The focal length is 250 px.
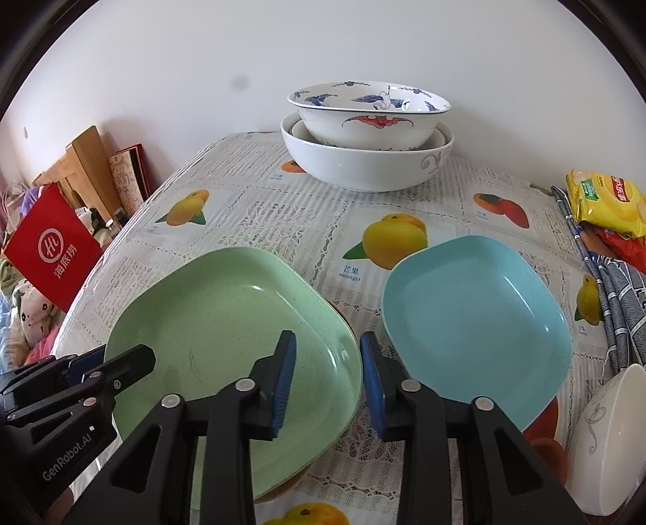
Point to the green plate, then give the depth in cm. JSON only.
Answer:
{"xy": [226, 323], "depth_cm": 14.3}

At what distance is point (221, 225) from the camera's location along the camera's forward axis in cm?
24.0

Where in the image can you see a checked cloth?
(622, 291)

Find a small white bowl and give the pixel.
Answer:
(610,440)

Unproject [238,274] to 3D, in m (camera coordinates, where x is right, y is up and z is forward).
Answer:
(-0.061, 0.000, 0.160)

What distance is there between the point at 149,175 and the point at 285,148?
19.59 inches

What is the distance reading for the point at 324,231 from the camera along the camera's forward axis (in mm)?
223

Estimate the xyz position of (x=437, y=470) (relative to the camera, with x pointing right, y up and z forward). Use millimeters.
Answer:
(25, -45, 40)

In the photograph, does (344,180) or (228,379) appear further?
(344,180)

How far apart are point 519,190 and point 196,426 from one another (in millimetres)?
424

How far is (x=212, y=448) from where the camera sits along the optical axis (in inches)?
1.82

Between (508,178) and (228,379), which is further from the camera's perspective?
(508,178)

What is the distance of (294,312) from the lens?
14.9 cm

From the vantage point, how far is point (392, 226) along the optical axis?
0.21 m

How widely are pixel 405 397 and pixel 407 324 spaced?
0.324 ft

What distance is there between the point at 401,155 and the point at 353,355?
0.16m

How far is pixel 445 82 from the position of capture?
250mm

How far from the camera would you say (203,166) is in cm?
33.0

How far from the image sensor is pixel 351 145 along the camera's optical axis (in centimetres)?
20.8

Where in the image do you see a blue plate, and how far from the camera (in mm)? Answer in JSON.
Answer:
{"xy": [477, 319], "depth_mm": 162}

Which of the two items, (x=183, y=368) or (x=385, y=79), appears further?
(x=385, y=79)
